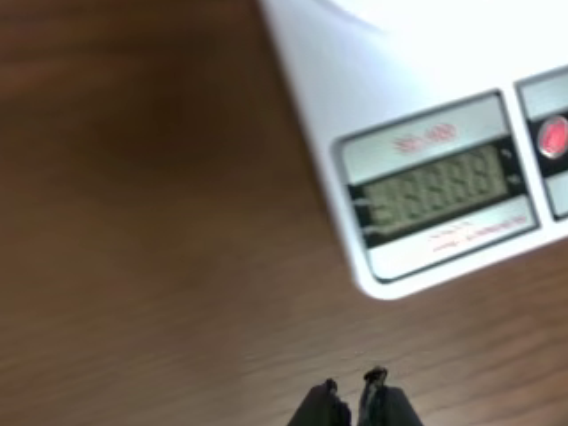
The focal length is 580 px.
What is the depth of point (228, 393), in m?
0.218
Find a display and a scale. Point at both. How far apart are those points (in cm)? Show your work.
Display: at (448, 187), depth ≈ 21.7 cm
Scale: at (480, 50), depth ≈ 21.7 cm
Difference across the image ≈ 5.3 cm
Depth difference = 21.7 − 21.7 = 0.0 cm
Distance = √(difference across the image² + depth difference²) = √(5.3² + 0.0²) = 5.3 cm
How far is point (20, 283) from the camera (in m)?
0.210
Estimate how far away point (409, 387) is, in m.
0.228
